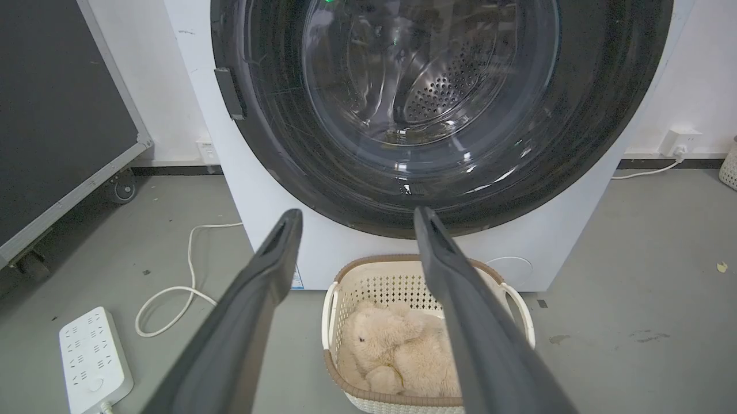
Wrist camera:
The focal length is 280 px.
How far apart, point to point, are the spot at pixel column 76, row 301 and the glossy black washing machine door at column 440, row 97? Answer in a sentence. The estimated distance from the glossy black washing machine door at column 440, row 97 to the spot at pixel column 76, row 301 is 970 millimeters.
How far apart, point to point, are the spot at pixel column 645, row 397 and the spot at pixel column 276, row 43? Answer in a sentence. The estimated distance from the spot at pixel column 276, row 43 to the spot at pixel column 645, row 397 is 798 millimeters.
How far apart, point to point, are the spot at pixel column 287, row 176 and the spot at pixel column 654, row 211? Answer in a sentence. The estimated distance from the spot at pixel column 654, row 211 to the spot at pixel column 287, row 176 is 1071 millimeters.
